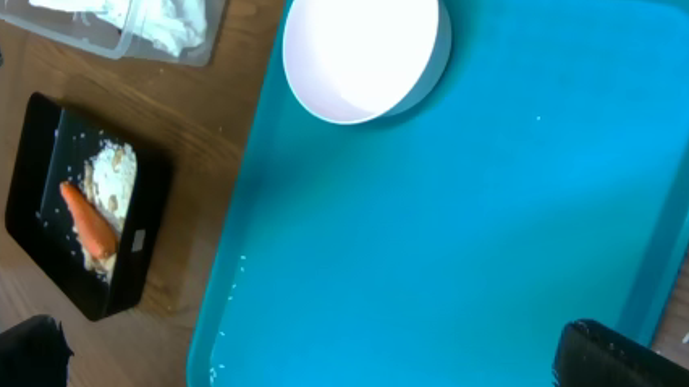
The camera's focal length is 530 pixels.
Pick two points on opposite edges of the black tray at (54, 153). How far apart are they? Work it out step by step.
Actual size ≈ 18.9 cm
Edge pixels: (61, 288), (104, 125)
Apparent size = √((104 − 61)² + (288 − 125)²) = 169 px
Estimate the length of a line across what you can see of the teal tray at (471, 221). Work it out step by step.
Actual size ≈ 30.5 cm
Edge pixels: (245, 149), (679, 269)
Apparent size = √((679 − 245)² + (269 − 149)²) = 450 px
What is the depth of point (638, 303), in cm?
26.5
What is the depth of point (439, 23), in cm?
30.3
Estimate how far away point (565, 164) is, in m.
0.29
